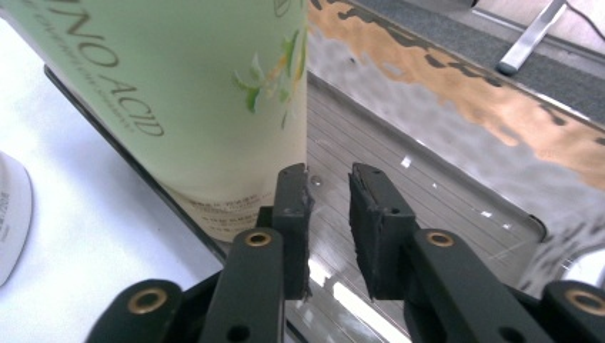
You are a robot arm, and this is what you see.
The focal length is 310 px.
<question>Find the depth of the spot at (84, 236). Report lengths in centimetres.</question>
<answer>19.4 cm</answer>
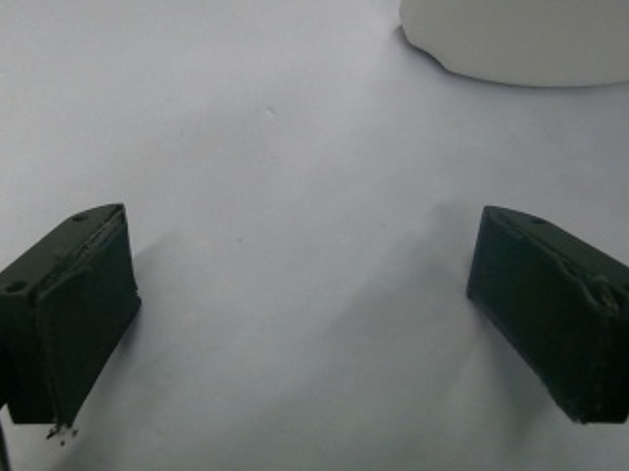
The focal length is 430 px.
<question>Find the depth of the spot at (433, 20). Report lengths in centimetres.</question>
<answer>14.6 cm</answer>
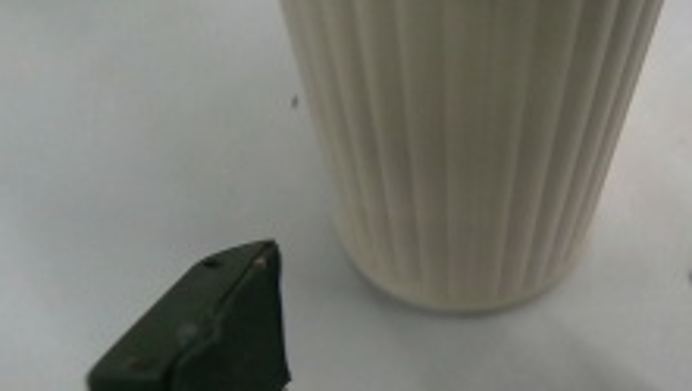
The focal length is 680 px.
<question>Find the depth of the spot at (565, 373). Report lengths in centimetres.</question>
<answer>12.5 cm</answer>
